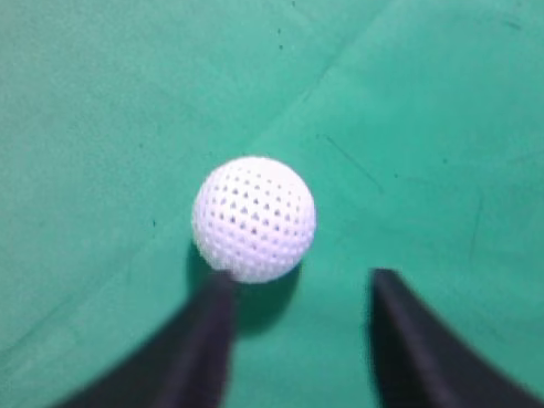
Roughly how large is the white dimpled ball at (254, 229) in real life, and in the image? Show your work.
True size: about 3.7 cm
Endpoints: (254, 157), (254, 282)
Size in the image = 282 - 157 = 125 px
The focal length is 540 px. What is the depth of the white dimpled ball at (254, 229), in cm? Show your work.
Distance = focal length * true size / size in the image = 540 * 3.7 / 125 = 16.0 cm
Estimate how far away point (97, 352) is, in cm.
19.0
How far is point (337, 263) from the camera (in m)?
0.199
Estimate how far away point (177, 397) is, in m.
0.072
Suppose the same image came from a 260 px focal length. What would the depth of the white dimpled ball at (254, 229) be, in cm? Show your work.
Distance = focal length * true size / size in the image = 260 * 3.7 / 125 = 7.7 cm
